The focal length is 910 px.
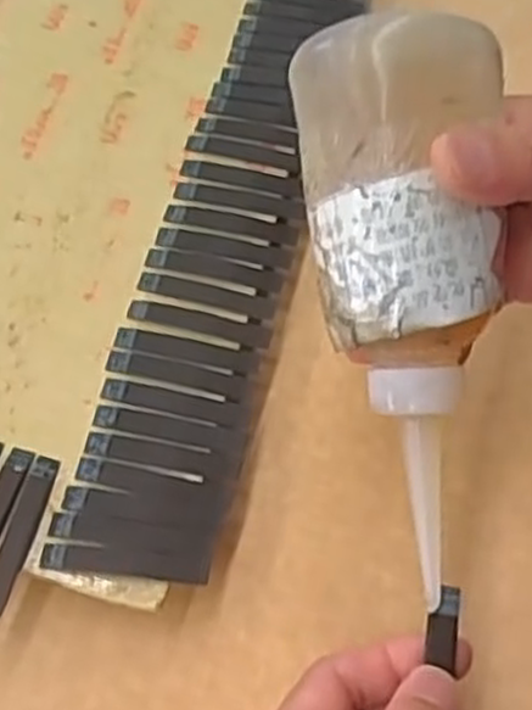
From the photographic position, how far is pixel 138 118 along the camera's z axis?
0.42 meters

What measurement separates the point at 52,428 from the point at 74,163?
132mm

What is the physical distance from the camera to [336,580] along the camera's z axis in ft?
1.14

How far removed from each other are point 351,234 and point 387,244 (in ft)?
0.04

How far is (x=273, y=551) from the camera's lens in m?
0.35

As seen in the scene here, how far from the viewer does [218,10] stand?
0.46 m

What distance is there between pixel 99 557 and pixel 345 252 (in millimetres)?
144

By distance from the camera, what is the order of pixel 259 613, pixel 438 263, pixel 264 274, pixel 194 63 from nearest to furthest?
pixel 438 263 → pixel 259 613 → pixel 264 274 → pixel 194 63

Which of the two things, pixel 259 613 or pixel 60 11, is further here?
pixel 60 11

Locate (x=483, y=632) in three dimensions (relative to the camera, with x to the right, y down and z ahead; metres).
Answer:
(0.076, 0.097, 0.338)

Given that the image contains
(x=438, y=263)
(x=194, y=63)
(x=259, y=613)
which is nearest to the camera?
(x=438, y=263)

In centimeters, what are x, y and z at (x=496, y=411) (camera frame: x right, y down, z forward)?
(9.1, 2.1, 37.2)

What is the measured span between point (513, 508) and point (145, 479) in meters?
0.14

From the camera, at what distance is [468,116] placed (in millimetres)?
265

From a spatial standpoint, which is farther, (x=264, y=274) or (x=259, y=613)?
(x=264, y=274)

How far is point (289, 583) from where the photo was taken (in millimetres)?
348

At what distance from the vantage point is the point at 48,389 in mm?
363

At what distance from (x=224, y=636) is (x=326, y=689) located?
0.206 feet

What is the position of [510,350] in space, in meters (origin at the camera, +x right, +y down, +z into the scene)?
(0.100, -0.003, 0.382)

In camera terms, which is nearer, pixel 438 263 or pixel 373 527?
pixel 438 263

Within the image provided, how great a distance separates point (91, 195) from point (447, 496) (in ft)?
0.66

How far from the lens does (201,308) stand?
1.237 feet

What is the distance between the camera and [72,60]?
443 mm
